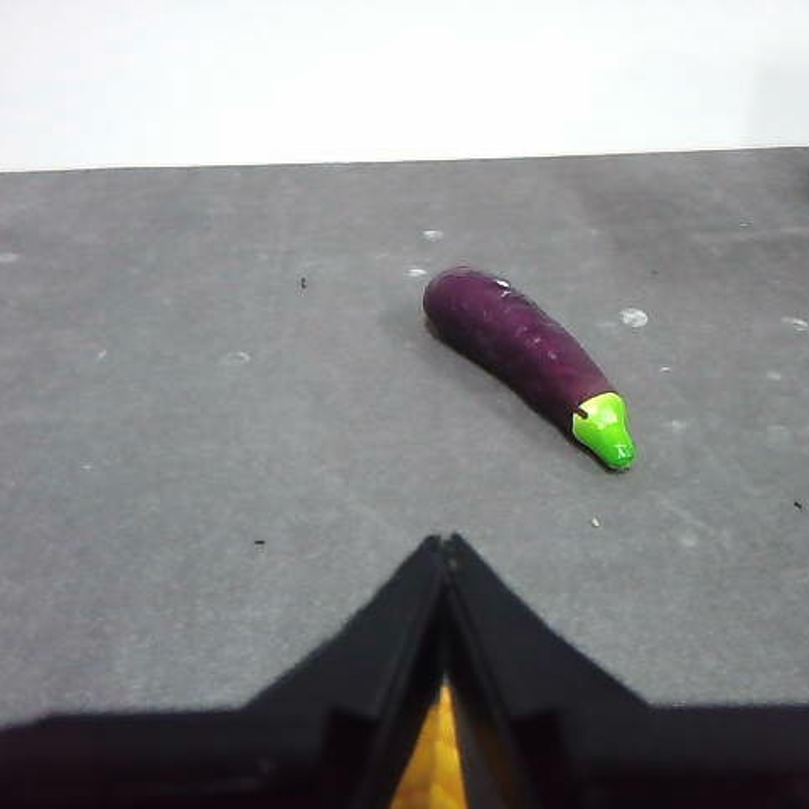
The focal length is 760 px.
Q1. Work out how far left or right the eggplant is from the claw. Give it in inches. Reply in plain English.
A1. Something like 1.6 inches to the right.

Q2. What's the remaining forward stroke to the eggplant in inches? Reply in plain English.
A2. Around 9.7 inches to go.

